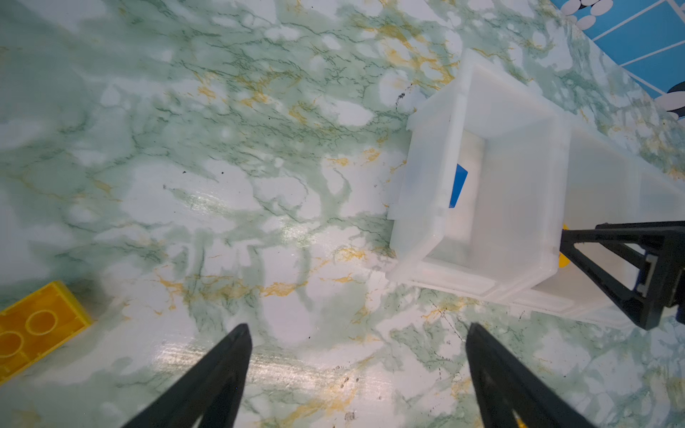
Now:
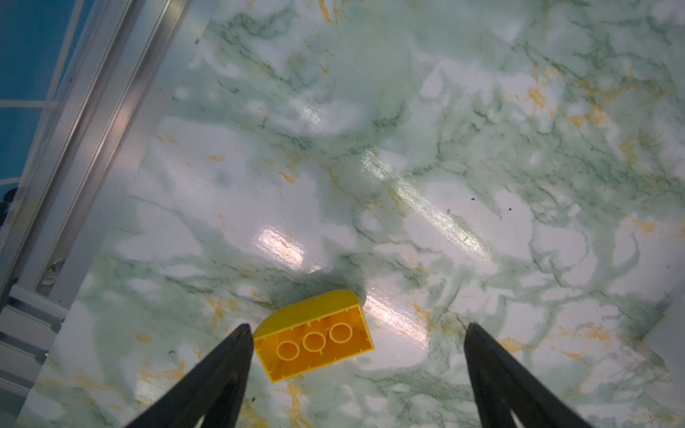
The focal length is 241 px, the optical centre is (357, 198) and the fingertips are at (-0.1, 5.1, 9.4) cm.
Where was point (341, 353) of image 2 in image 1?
[47, 345]
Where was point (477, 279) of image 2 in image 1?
[218, 238]
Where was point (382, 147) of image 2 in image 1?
[75, 148]
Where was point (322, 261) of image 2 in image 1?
[34, 267]
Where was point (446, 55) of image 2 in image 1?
[116, 75]
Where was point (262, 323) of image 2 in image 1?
out of view
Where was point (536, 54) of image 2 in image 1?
[193, 66]
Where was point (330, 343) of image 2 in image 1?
[29, 339]
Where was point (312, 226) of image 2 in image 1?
[12, 234]
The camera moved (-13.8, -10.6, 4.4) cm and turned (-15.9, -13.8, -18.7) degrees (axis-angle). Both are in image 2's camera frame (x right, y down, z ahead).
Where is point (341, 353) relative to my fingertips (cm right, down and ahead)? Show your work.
Match in image 1: (47, 345)
Lens distortion: small
Corrected for the turn = (47, 345) rotated by (15.9, 13.8, 18.7) degrees = (166, 177)
Parallax in y = 177 − 353 = -176 px
Pixels from centre = 177 − 198 = -21 px
Depth = (focal length × move down − pixels from centre × move ahead) / parallax = (241 × (-10.6) − (-21) × 4.4) / (-176) = (-2554.6 − (-92.4)) / (-176) = -2462.2 / (-176) = 14.0 cm
Right of the camera ≈ -1.0 cm
Down from the camera ≈ 8.5 cm
From the fingertips = (right, down, depth) − fingertips = (-1.0, 8.5, 14.0) − (-0.1, 5.1, 9.4) = (-0.9, 3.4, 4.6) cm
Would the fingertips close on that exact spot? no
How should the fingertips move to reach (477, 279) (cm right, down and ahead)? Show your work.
Match in image 1: (218, 238)
Lens distortion: small
Corrected for the turn = (218, 238) rotated by (15.9, 13.8, 18.7) degrees = (291, 137)
Parallax in x = 291 − 477 = -186 px
Pixels from centre = 291 − 357 = -66 px
Depth = (focal length × move right − pixels from centre × move ahead) / parallax = (241 × (-13.8) − (-66) × 4.4) / (-186) = (-3325.8 − (-290.4)) / (-186) = -3035.4 / (-186) = 16.3 cm
Right of the camera ≈ 8.1 cm
Down from the camera ≈ 5.2 cm
From the fingertips = (right, down, depth) − fingertips = (8.1, 5.2, 16.3) − (-0.1, 5.1, 9.4) = (8.2, 0.1, 6.9) cm
Would the fingertips close on that exact spot? no
